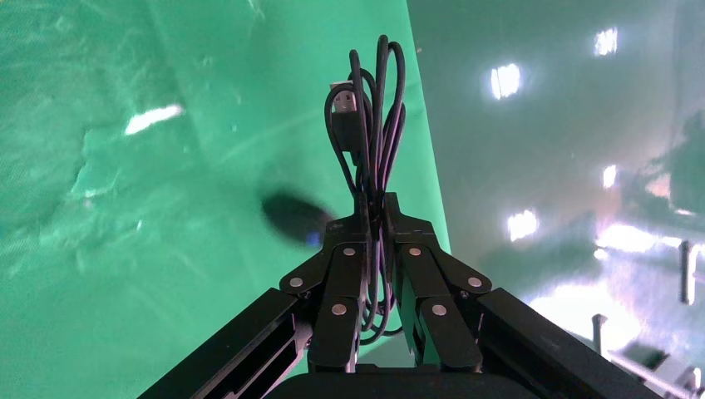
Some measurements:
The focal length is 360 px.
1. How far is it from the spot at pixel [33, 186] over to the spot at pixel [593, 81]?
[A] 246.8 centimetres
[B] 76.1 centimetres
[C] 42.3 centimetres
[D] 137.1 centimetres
[B] 76.1 centimetres
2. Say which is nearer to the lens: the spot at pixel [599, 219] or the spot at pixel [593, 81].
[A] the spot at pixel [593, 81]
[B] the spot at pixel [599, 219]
[A] the spot at pixel [593, 81]
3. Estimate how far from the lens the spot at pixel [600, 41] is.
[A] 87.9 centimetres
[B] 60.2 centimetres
[B] 60.2 centimetres
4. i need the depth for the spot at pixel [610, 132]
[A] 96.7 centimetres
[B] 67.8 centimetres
[B] 67.8 centimetres
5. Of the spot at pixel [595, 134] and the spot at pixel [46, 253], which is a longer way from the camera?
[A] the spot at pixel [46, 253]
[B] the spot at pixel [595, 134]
[B] the spot at pixel [595, 134]
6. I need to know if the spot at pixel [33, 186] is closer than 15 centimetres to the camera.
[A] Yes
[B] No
[B] No
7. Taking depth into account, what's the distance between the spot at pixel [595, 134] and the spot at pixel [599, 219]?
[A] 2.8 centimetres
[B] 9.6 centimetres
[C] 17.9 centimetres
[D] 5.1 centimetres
[C] 17.9 centimetres
